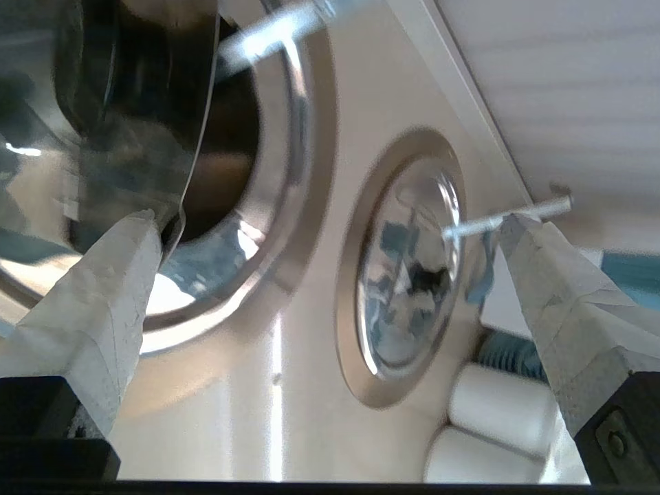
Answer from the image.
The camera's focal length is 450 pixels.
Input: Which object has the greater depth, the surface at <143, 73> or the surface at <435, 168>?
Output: surface at <435, 168>
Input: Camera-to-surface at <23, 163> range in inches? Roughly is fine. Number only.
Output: 7
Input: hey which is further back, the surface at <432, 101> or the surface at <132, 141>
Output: surface at <432, 101>
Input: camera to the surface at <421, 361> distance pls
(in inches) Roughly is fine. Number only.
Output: 22
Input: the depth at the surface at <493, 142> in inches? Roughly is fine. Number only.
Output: 24
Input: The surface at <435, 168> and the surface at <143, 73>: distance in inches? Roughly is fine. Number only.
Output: 14
